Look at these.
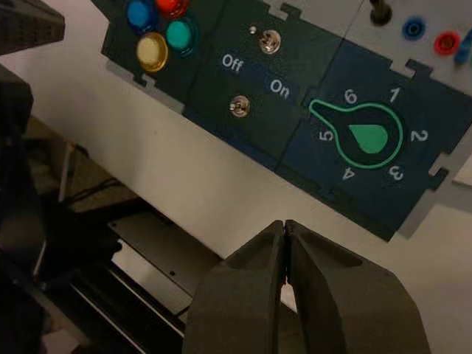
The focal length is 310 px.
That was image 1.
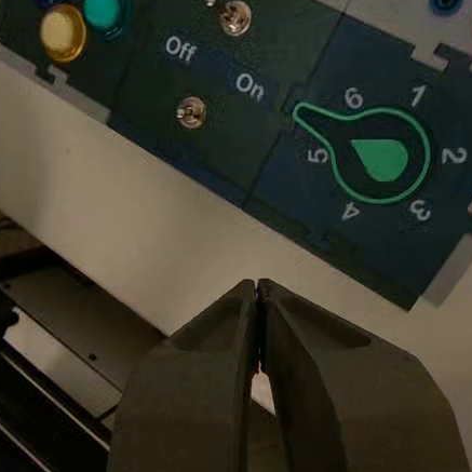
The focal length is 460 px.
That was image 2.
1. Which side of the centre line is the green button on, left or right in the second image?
right
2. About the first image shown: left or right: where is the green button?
right
